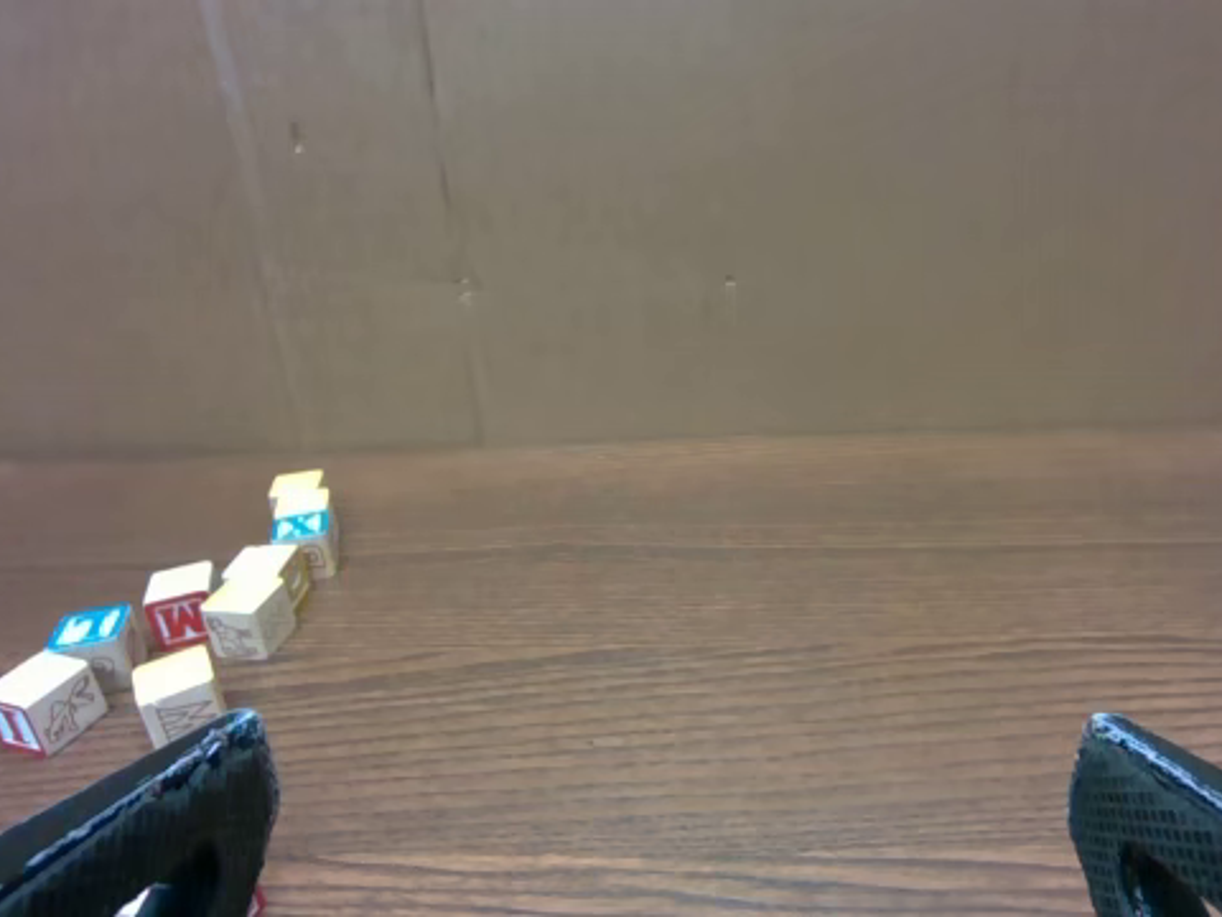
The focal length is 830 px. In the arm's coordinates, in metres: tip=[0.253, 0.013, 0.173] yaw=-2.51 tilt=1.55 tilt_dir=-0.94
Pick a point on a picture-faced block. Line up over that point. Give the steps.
Picture-faced block: pixel (95, 635)
Where the gripper would land: below the image
Gap right in the image ~ -0.282 m
Gap up in the image ~ 0.240 m
Image right, in the arm's axes = (cos(yaw), sin(yaw)) = (cos(-2.51), sin(-2.51)) = (-0.807, -0.590)
Image up, in the arm's axes = (-sin(yaw), cos(yaw)) = (0.590, -0.807)
Move = gap right * image right + gap up * image up = -0.282 * (-0.807, -0.590) + 0.240 * (0.590, -0.807) = (0.369, -0.027) m
New position = tip + move = (0.253, 0.013) + (0.369, -0.027) = (0.622, -0.014) m
Length of the move = sqrt(0.369**2 + (-0.027)**2) = 0.370 m
Lined up to begin with (within 0.02 m)? 0.370 >= 0.02, so no
